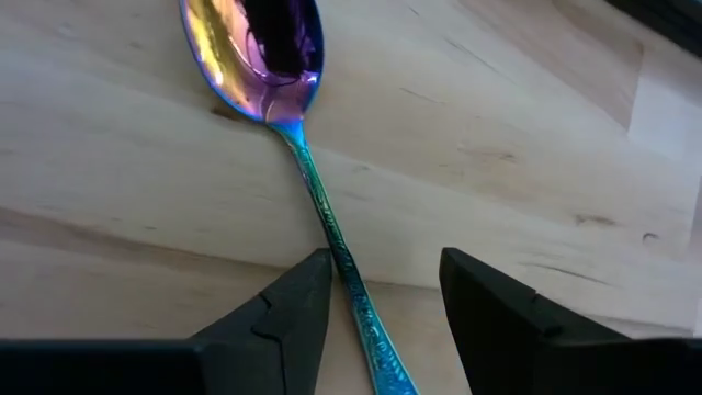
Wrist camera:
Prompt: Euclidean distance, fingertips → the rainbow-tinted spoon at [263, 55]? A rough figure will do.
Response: approx. 7 centimeters

